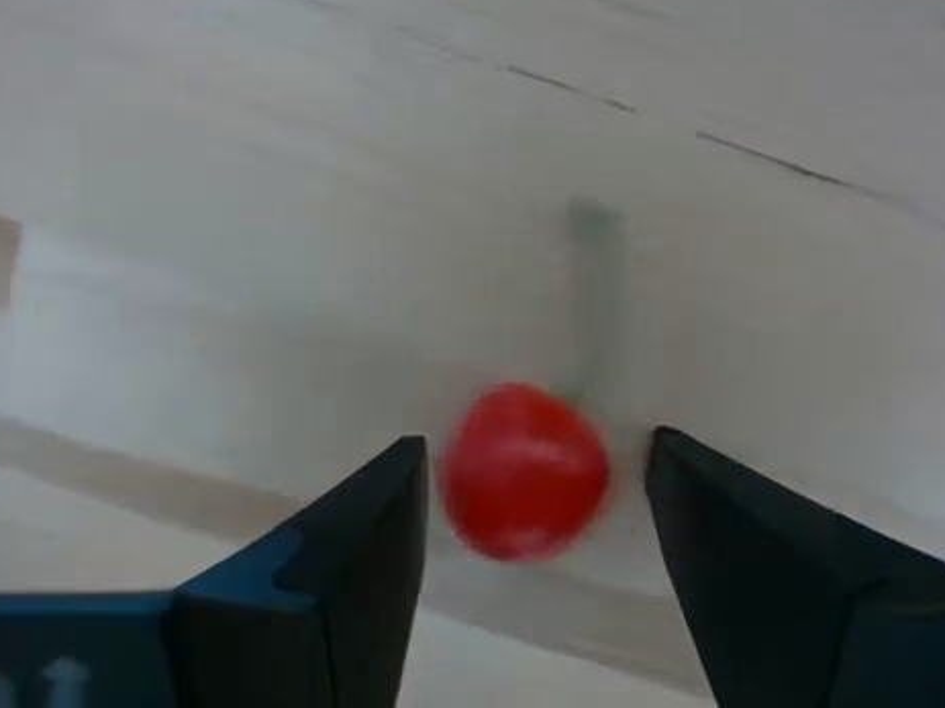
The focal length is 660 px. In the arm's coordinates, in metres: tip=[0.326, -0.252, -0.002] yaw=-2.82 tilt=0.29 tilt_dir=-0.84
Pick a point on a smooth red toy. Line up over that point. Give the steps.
Smooth red toy: at (523, 470)
Going straight down, the gripper lands at: (535, 463)
Gap right in the picture ≈ -0.001 m
Gap up in the picture ≈ 0.001 m
Picture right, in the arm's axes = (cos(yaw), sin(yaw)) = (cos(-2.82), sin(-2.82)) = (-0.949, -0.316)
Picture up, in the arm's axes = (-sin(yaw), cos(yaw)) = (0.316, -0.949)
Move = gap right · picture right + gap up · picture up = -0.001 · (-0.949, -0.316) + 0.001 · (0.316, -0.949) = (0.001, -0.001) m
New position = tip + move = (0.326, -0.252) + (0.001, -0.001) = (0.327, -0.253) m
Length of the move = √(0.001² + (-0.001)²) = 0.001 m
Lined up to begin with (within 0.02 m)? 0.001 < 0.02, so yes
